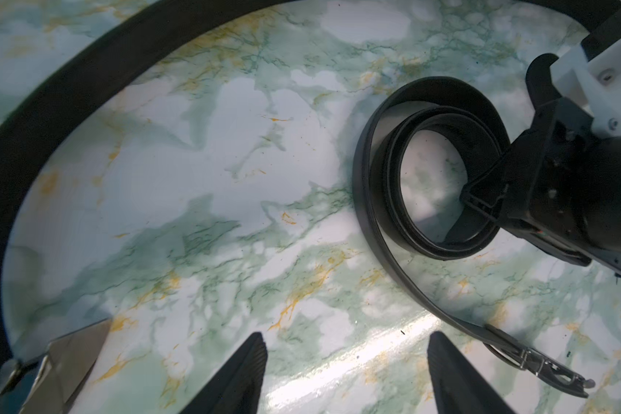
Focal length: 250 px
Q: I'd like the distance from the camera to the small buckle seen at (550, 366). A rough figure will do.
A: The small buckle seen at (550, 366) lies at roughly 0.21 m from the camera.
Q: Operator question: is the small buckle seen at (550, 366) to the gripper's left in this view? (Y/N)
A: N
